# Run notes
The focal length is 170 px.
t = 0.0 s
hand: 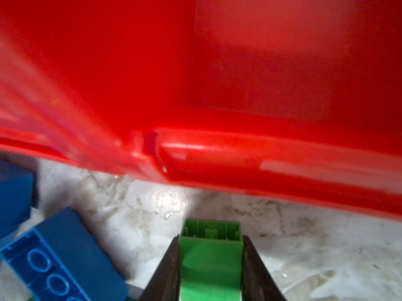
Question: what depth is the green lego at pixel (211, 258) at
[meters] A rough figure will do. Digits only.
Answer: 0.08

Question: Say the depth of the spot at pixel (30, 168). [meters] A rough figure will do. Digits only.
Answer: 0.11

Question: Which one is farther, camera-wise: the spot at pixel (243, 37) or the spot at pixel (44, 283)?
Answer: spot at pixel (44, 283)

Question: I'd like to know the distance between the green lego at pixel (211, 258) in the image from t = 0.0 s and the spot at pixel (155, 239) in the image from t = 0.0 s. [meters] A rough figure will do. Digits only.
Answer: 0.04

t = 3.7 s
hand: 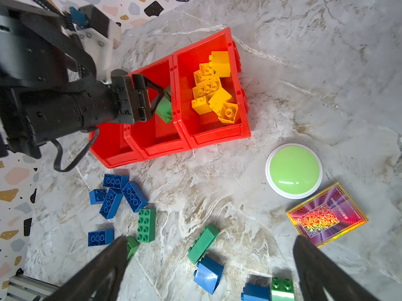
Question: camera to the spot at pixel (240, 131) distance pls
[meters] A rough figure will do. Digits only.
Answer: 0.30

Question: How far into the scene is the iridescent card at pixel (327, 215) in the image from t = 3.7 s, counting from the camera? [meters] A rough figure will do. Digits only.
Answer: 0.24

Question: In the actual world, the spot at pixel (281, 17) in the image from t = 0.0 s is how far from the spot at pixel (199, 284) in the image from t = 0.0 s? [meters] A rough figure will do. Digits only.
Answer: 0.12

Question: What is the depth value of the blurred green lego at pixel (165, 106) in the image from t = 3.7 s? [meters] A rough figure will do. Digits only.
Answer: 0.38

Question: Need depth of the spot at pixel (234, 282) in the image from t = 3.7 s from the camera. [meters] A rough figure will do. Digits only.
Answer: 0.30

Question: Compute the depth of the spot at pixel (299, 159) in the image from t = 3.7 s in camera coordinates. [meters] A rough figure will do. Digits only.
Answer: 0.25

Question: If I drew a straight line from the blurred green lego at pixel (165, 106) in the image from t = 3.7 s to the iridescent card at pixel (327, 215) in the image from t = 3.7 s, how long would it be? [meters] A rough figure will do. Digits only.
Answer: 0.35

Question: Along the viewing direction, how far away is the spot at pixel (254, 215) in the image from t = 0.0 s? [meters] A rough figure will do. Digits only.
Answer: 0.09

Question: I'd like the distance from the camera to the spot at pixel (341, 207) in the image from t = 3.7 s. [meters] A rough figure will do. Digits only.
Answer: 0.23

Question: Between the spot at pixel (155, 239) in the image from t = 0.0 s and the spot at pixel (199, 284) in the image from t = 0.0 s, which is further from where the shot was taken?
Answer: spot at pixel (155, 239) in the image from t = 0.0 s

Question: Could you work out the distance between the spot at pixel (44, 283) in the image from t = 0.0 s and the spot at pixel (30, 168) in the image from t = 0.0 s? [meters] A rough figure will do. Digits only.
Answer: 0.06

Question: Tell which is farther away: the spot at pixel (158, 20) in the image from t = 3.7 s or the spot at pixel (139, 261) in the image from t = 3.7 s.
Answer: spot at pixel (158, 20) in the image from t = 3.7 s

